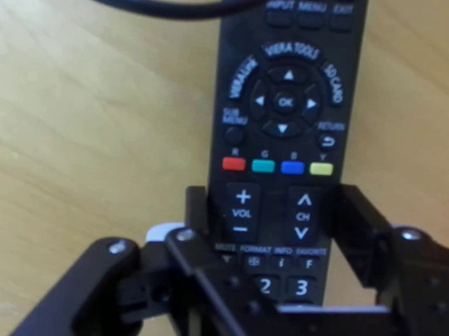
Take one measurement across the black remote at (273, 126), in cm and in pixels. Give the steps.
Physical span ≈ 4.8 cm
Endpoints: (214, 118), (346, 137)
Apparent span = √((346 - 214)² + (137 - 118)²) = 133 px
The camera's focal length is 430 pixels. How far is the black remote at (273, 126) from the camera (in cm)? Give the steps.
Depth = focal length × physical span / apparent span = 430 × 4.8 / 133 = 15.5 cm
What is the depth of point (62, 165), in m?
0.199
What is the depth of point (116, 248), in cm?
11.6
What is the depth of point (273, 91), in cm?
15.2
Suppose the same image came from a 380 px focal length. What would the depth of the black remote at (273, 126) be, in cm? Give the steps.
Depth = focal length × physical span / apparent span = 380 × 4.8 / 133 = 13.7 cm
